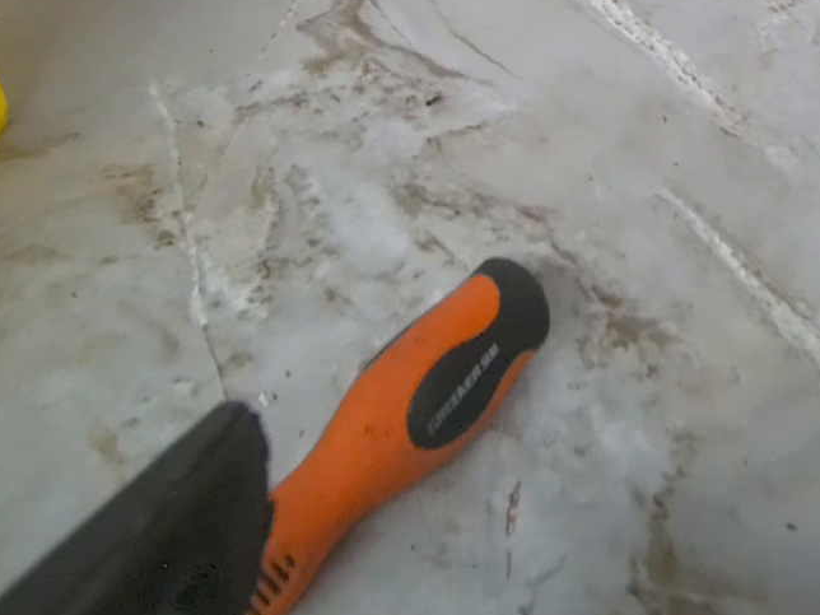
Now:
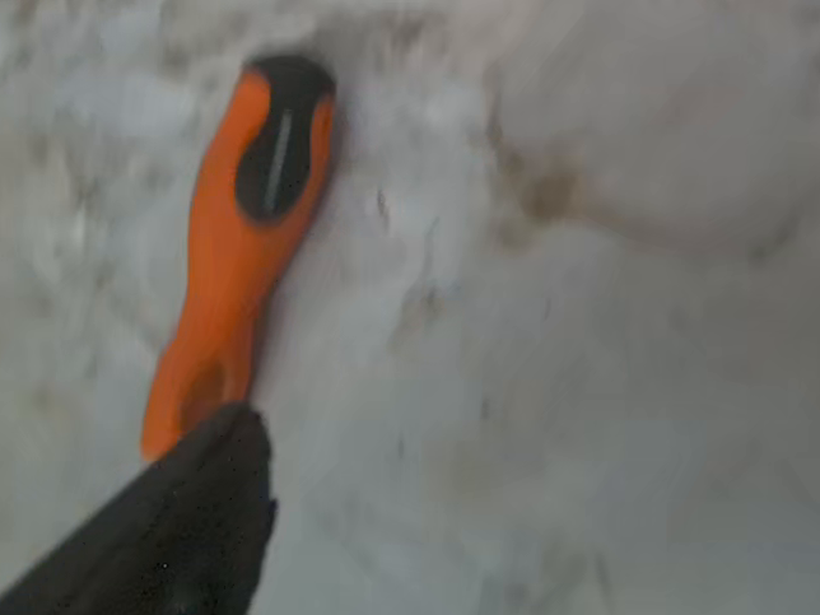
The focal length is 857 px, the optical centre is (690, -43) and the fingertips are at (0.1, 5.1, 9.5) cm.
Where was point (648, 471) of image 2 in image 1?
out of view
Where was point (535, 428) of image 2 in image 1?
out of view
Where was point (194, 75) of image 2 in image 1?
[419, 223]
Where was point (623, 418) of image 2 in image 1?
out of view
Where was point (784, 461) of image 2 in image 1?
out of view
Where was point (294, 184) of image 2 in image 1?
[462, 420]
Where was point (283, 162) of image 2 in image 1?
[468, 389]
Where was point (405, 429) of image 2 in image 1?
out of view
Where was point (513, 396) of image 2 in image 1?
out of view
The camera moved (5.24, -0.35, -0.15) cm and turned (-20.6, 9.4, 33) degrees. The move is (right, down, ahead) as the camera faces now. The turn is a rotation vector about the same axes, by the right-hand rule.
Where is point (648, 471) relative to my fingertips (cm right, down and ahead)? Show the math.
In image 1: out of view, so can't triangulate
Depth ≈ 17.0 cm
Right of the camera ≈ -0.8 cm
Down from the camera ≈ 9.5 cm
From the fingertips = (right, down, depth) − fingertips = (-0.8, 9.5, 17.0) − (0.1, 5.1, 9.5) = (-0.9, 4.4, 7.5) cm
Would closing now pinch that exact spot? no
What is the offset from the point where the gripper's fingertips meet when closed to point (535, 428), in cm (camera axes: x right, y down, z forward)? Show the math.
In image 1: out of view, so can't triangulate
Depth ≈ 17.8 cm
Right of the camera ≈ -3.2 cm
Down from the camera ≈ 9.1 cm
From the fingertips = (right, down, depth) − fingertips = (-3.2, 9.1, 17.8) − (0.1, 5.1, 9.5) = (-3.3, 4.0, 8.3) cm
Would closing now pinch that exact spot? no
